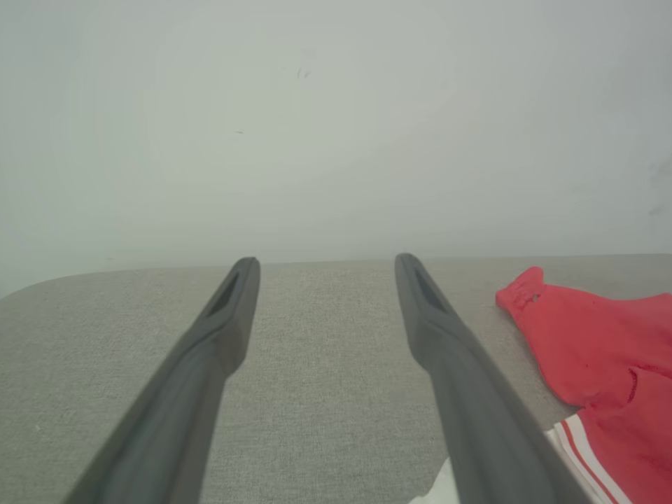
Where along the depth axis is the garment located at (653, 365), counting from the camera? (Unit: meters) Roughly 0.270 meters.
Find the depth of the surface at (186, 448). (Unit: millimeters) Roughly 61 millimeters.
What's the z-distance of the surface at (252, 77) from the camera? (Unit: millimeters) Roughly 532 millimeters.
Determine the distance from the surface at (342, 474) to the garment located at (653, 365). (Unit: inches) Roughly 10.5 inches.
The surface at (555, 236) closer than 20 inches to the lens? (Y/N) N.
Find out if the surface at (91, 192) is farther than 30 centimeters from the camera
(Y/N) Y.
